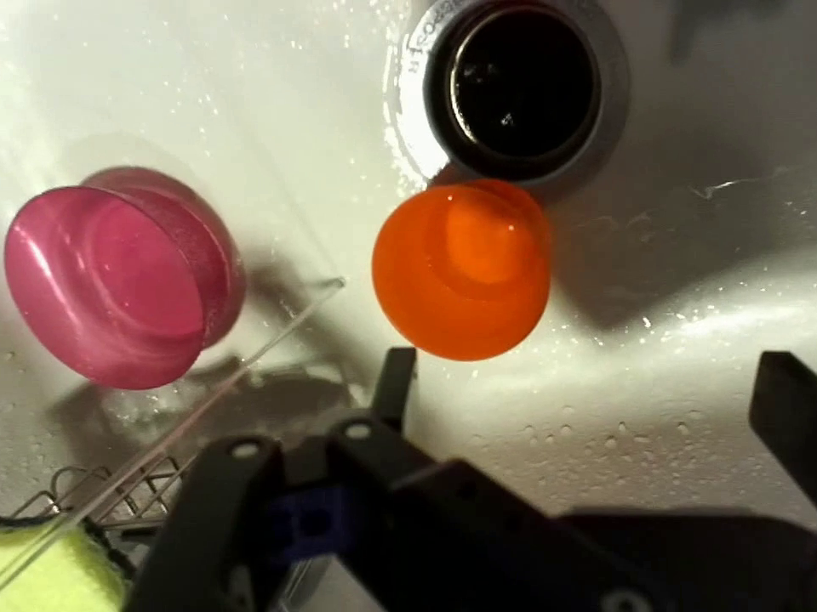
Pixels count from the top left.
The pinkish-red round cup lands on which side, right or left, if the image is flipped top-to-bottom? left
Always grabbing the leftmost remaining item in view, which of the round metal drain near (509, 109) or the pinkish-red round cup gets picked second? the round metal drain
